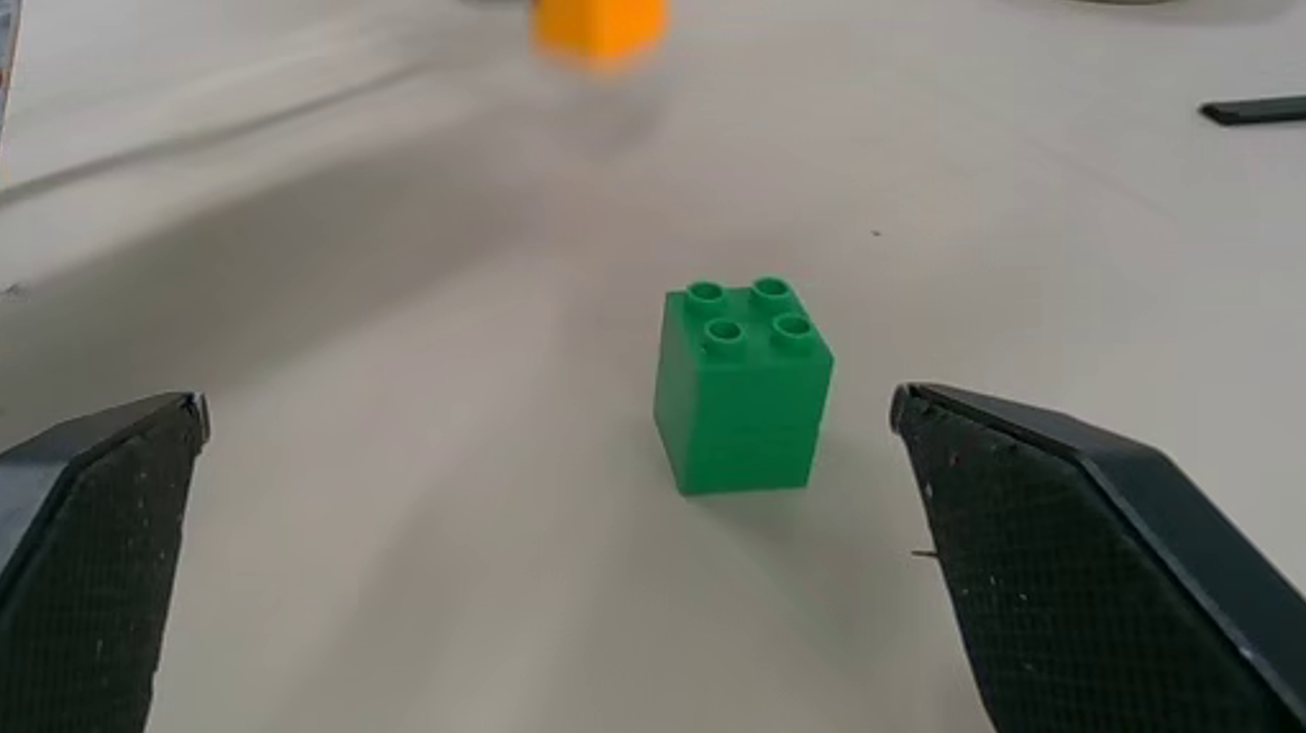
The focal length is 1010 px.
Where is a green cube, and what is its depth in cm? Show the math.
Pixel: (746, 362)
Endpoints: (743, 288), (743, 490)
Apparent span = 490 - 288 = 202 px
Actual span ≈ 4.8 cm
Distance from the camera = focal length · actual span / apparent span = 1010 · 4.8 / 202 = 24.0 cm
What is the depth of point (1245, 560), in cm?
6.6
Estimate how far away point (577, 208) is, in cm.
35.8
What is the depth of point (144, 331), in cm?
30.1
